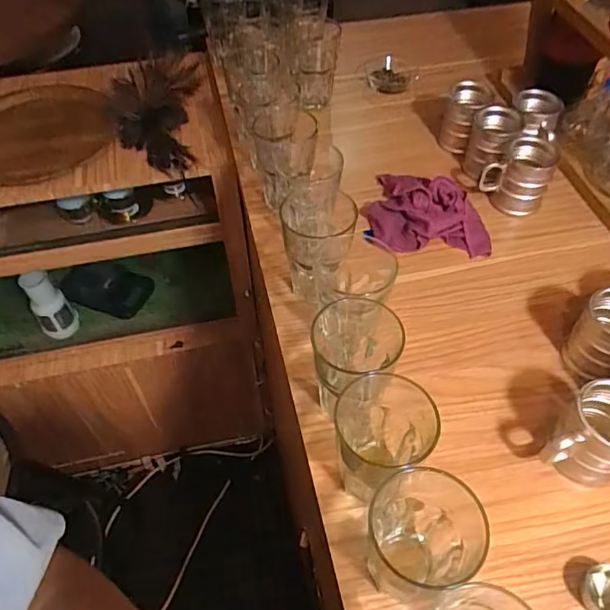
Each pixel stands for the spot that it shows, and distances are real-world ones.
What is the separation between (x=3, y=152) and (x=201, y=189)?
0.362 metres

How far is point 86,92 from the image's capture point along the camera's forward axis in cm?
107.1

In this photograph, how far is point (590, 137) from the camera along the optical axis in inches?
32.45

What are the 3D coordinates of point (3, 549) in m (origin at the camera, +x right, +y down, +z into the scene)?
(-0.179, 0.145, 0.312)

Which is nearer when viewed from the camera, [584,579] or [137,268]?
[584,579]

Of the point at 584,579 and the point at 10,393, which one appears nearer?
the point at 584,579

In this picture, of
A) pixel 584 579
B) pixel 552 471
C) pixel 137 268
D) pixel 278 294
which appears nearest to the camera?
pixel 584 579

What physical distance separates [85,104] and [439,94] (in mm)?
685

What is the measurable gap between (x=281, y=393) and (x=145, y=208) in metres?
0.617

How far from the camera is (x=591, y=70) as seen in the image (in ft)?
2.719

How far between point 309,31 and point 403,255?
0.491 meters

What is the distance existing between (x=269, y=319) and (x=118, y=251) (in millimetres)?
356

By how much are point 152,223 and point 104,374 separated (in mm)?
406

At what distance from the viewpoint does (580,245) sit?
74.5 centimetres

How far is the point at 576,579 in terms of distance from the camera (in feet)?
1.563

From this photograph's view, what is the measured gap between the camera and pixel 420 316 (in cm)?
67.2

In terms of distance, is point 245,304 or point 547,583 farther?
point 245,304

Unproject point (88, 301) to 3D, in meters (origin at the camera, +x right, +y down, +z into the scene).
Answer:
(-0.535, -0.007, 1.317)

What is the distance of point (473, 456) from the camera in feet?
1.827

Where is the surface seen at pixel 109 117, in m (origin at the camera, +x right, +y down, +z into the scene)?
(-0.371, -0.356, 1.026)

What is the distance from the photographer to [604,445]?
486mm

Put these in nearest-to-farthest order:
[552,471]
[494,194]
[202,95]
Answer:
[552,471], [494,194], [202,95]

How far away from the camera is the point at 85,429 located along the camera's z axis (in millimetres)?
1449
